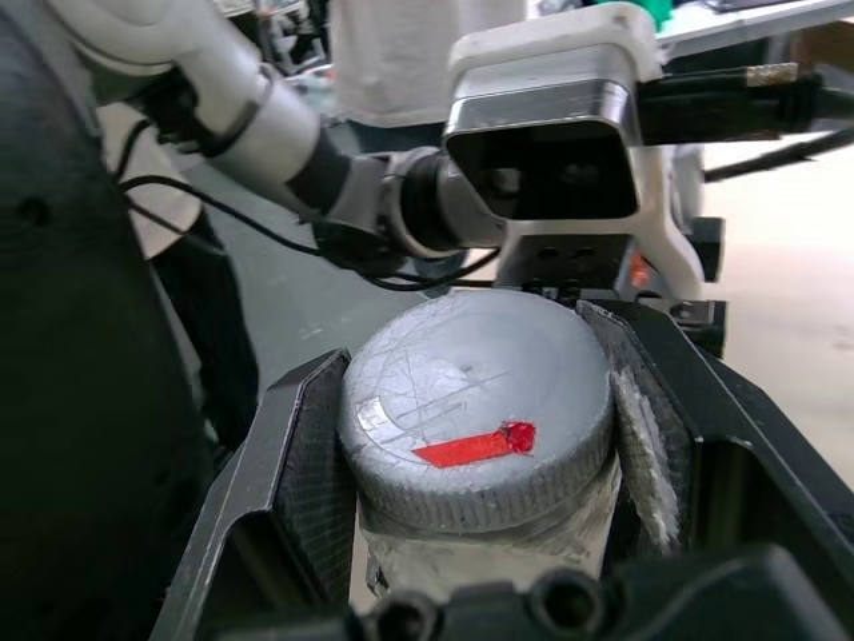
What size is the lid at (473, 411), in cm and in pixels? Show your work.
Real size ~ 4.2 cm
Opposite edges: (342, 411), (611, 411)
Size in the image = 611 - 342 = 269 px
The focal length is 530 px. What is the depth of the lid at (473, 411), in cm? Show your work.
Depth = focal length * real size / size in the image = 530 * 4.2 / 269 = 8.3 cm
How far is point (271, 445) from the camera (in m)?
0.07
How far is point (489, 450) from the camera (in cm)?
7.5
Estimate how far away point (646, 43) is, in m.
0.11
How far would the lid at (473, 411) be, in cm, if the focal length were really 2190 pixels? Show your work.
Depth = focal length * real size / size in the image = 2190 * 4.2 / 269 = 34.2 cm
